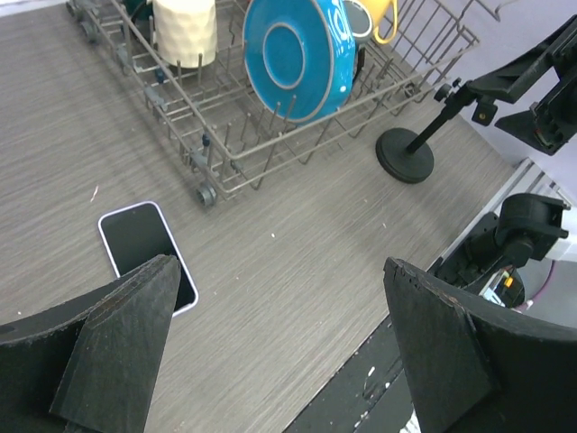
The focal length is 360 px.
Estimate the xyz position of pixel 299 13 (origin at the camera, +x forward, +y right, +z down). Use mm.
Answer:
(409, 12, -238)

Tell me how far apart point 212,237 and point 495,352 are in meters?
0.428

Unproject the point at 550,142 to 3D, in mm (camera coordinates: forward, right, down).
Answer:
(414, 309, -89)

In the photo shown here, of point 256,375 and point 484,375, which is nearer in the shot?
point 484,375

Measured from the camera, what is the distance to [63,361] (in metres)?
0.071

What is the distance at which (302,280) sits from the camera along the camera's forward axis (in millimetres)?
485

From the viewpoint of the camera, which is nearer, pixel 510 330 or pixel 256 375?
pixel 510 330

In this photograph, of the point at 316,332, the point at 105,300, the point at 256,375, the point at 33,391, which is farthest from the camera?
the point at 316,332

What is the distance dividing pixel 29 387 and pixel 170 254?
389 millimetres

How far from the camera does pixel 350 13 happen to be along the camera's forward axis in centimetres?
54.8

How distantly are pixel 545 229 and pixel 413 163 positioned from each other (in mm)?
229

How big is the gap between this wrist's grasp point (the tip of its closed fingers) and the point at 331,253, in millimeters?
373

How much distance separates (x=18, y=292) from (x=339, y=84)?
17.01 inches

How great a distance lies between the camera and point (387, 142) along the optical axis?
0.622 meters

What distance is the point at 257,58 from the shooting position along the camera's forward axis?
492 mm

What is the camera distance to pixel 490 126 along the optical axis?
72.0cm

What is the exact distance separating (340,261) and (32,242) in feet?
1.277

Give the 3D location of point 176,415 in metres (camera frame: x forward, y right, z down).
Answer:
(0.378, -0.122, 0.213)

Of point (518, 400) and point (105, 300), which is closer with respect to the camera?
point (518, 400)

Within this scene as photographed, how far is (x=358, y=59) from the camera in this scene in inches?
22.28

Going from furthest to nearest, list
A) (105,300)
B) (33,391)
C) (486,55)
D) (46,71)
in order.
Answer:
1. (486,55)
2. (46,71)
3. (105,300)
4. (33,391)

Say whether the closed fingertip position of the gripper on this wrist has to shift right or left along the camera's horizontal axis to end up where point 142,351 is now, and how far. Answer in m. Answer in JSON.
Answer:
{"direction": "left", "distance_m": 0.043}

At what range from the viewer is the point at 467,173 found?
0.672m

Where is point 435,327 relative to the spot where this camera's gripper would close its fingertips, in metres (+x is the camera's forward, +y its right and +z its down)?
(-0.051, 0.044, 0.012)

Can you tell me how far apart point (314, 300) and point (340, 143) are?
278 mm

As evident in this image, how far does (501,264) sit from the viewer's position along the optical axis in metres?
0.528

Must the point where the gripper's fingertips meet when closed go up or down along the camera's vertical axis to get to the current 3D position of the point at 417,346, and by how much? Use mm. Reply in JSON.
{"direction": "down", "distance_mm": 22}
